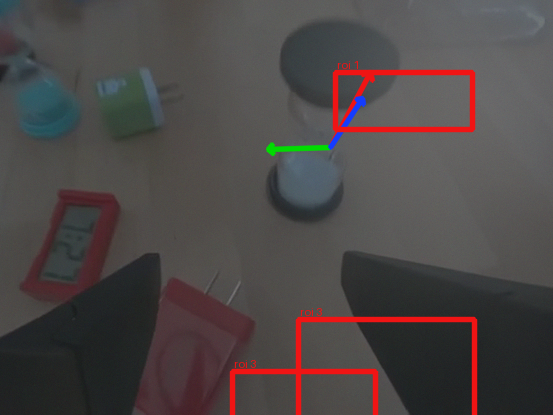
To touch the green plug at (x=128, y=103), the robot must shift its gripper 7 cm to the left, 3 cm up and 15 cm forward.
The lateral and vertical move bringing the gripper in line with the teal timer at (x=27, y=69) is 14 cm to the left and 5 cm up.
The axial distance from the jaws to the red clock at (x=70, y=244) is 9 cm.
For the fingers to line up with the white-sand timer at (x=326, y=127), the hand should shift 4 cm to the right.
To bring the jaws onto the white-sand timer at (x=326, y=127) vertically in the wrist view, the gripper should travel 3 cm up.
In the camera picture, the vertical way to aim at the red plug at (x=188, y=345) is down.
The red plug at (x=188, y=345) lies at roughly 16 cm from the camera.
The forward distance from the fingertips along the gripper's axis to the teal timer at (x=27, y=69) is 16 cm.
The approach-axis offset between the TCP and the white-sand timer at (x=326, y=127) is 7 cm.
